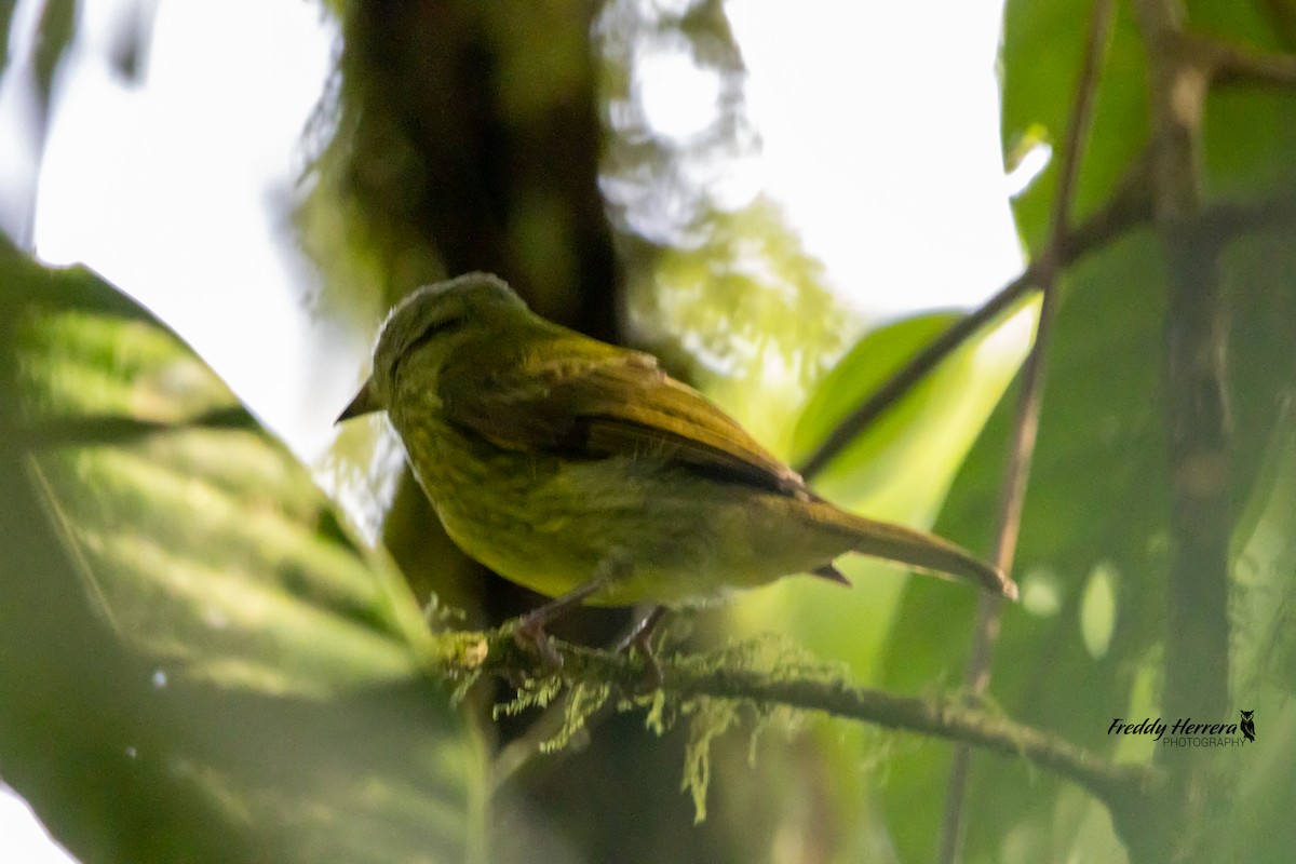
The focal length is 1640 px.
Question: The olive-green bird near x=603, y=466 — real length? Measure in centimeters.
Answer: 12.2

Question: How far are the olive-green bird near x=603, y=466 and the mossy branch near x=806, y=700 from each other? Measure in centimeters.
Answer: 5.5

